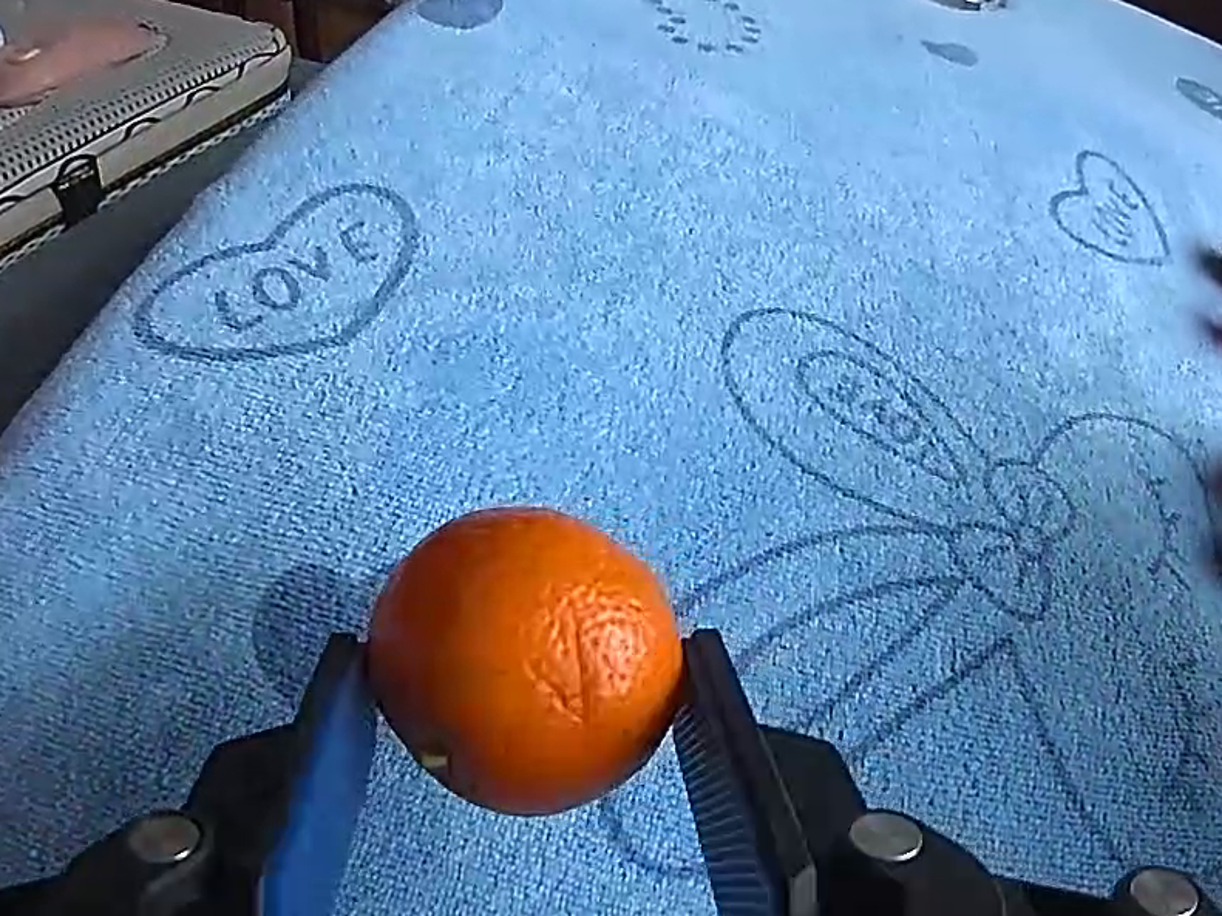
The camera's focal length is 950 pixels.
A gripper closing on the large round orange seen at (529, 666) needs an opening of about 37 millimeters.
